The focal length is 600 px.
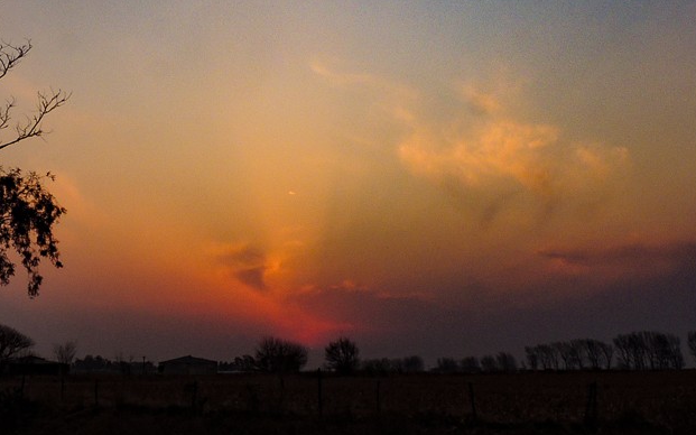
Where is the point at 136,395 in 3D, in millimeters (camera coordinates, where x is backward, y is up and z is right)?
(-37624, -10923, -12757)

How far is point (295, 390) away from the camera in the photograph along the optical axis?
47.3 m

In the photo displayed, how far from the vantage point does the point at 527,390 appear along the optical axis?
43.6 metres

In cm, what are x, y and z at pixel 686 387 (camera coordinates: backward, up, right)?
(-4920, -1505, 2999)

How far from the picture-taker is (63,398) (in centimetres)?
4040

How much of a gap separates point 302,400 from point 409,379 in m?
44.1

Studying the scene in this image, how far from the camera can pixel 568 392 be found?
39100mm

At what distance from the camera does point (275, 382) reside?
69.8 meters

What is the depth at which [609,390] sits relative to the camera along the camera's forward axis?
45.5 meters

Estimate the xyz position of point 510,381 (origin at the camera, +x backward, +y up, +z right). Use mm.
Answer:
(-64554, -18478, 18351)

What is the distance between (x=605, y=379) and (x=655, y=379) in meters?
6.06

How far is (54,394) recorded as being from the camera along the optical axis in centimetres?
4858

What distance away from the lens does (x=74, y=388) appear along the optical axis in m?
60.2

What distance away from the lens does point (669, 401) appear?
24.7m
